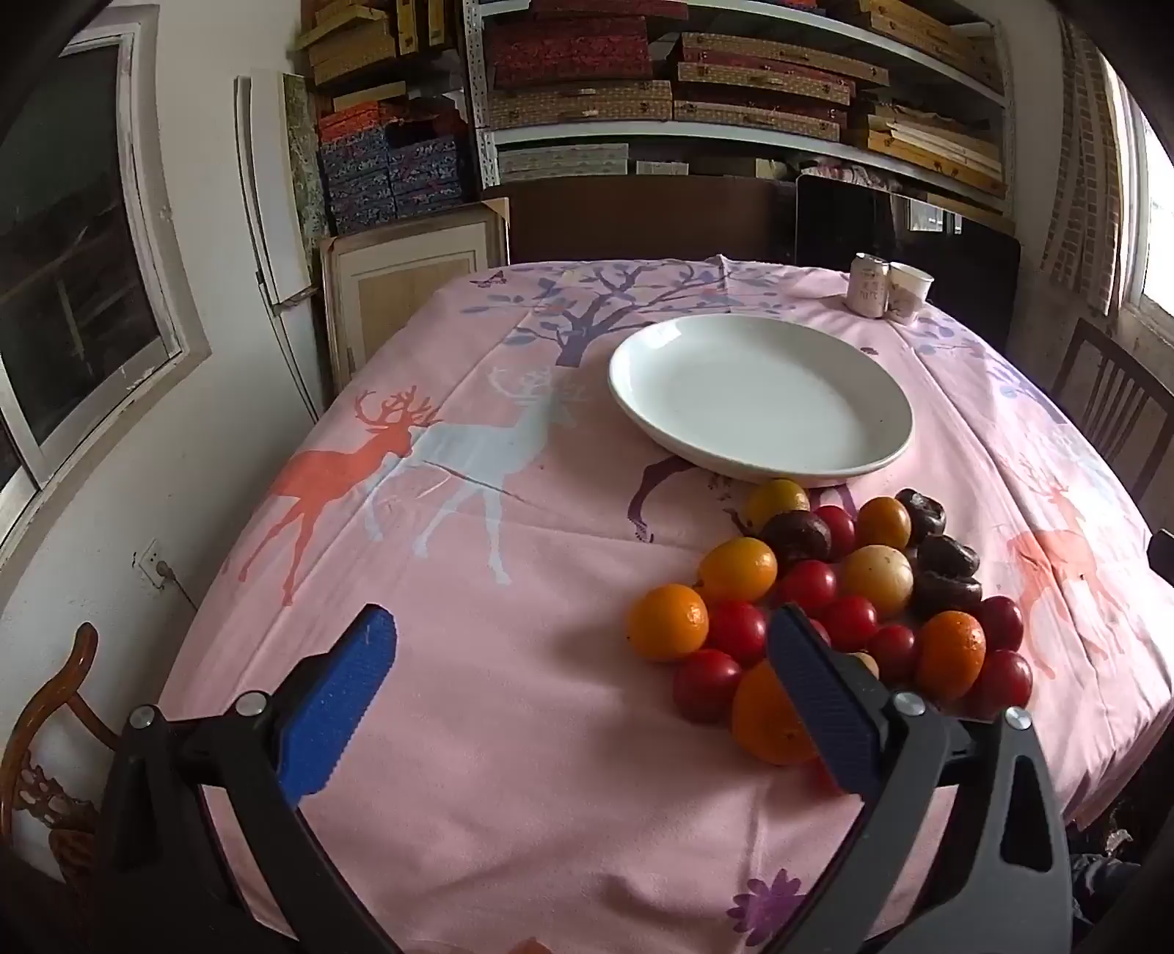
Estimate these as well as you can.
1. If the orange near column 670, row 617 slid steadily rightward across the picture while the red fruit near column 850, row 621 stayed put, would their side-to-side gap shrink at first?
yes
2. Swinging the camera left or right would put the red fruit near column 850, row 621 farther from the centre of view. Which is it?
left
